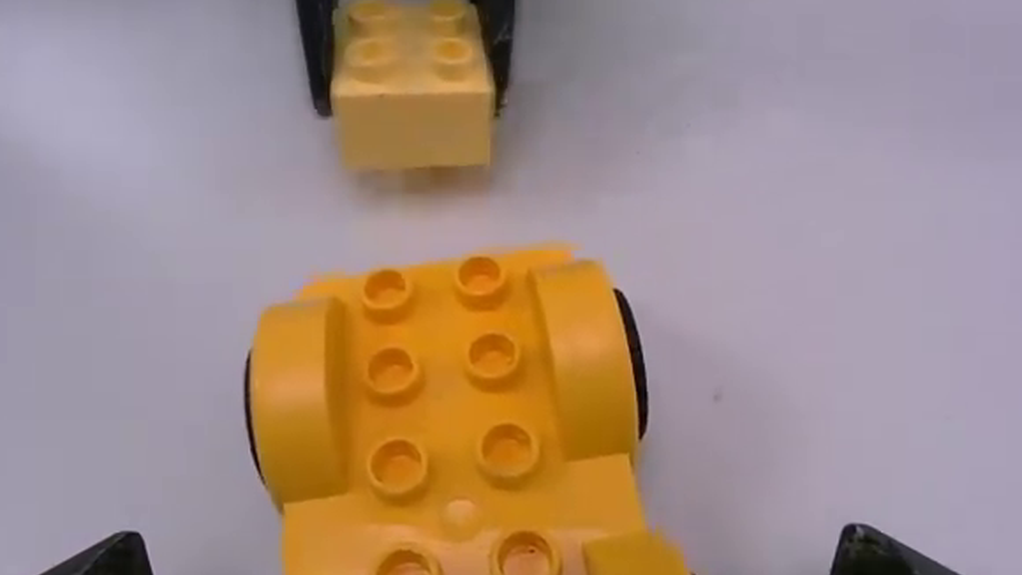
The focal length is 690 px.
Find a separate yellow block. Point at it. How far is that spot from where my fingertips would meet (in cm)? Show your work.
Where the fingertips would meet: at (493, 568), depth: about 9.5 cm
Separate yellow block: at (413, 85), depth: about 13.9 cm
Forward = object depth - fingertip depth = 13.9 - 9.5 = 4.4 cm
Right of the fingertips: about -1.6 cm
Down from the fingertips: about -8.1 cm
Straight-line distance = sqrt(forward^2 + right^2 + down^2) = sqrt(4.4^2 + (-1.6)^2 + (-8.1)^2) = 9.4 cm
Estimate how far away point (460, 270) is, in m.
0.121
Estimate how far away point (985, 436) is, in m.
0.120
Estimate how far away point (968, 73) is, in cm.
17.6
